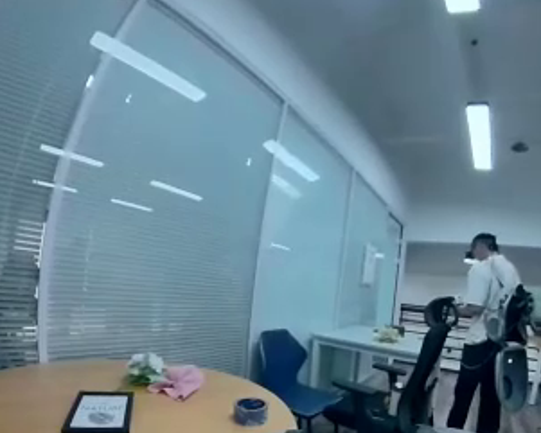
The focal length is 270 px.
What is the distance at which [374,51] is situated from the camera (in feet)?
7.499

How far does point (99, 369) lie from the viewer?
814mm

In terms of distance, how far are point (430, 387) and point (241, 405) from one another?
1.017 m

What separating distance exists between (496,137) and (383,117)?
1417 millimetres

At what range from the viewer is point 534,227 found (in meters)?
2.771

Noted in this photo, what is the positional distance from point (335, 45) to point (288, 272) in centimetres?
199.3

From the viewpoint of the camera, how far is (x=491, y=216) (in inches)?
127.30

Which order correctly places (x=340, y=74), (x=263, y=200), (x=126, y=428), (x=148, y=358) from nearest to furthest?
(x=126, y=428) → (x=148, y=358) → (x=263, y=200) → (x=340, y=74)

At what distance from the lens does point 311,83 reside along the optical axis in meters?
2.230

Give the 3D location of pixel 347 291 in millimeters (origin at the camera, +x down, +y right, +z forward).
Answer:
(729, 746, 2532)

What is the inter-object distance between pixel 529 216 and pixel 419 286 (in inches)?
82.15

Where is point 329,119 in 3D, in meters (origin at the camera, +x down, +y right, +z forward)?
(-0.867, 0.482, 2.408)

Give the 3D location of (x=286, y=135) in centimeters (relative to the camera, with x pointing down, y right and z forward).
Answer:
(-56.7, 9.9, 197.5)

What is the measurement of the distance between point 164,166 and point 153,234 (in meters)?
0.313

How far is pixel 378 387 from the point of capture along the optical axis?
248.9 centimetres

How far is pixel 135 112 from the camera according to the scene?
1228mm

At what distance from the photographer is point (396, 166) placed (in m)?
3.691

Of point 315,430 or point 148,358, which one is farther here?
point 315,430

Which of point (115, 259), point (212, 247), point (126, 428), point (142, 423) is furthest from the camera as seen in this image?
point (212, 247)

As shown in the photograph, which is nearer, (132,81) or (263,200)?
(132,81)

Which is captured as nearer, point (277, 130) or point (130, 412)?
point (130, 412)

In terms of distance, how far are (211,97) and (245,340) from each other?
54.37 inches

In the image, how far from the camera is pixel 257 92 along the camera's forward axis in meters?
1.793
